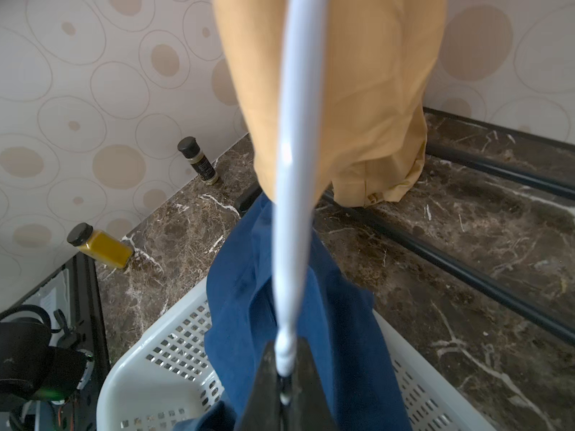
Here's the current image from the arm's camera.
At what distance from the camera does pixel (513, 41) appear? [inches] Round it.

14 in

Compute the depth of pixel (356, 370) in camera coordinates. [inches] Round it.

7 in

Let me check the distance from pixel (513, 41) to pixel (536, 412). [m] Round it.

0.44 m

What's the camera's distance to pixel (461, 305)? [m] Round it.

0.28 m

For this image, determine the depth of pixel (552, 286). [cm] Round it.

27 cm

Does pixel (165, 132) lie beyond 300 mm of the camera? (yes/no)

Yes

